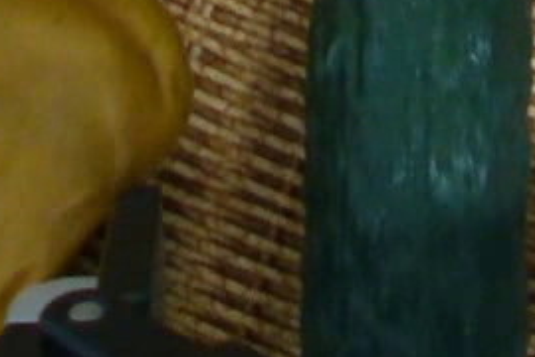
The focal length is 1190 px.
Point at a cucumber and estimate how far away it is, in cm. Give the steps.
Pixel: (421, 40)
Edges: (308, 80), (530, 82)
Span in the image = √((530 − 308)² + (82 − 80)²) = 222 px
True span ≈ 3.9 cm
Depth = focal length × true span / span in the image = 1190 × 3.9 / 222 = 20.9 cm
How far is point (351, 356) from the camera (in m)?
0.199
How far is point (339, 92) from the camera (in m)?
0.208
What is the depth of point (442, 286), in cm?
19.7
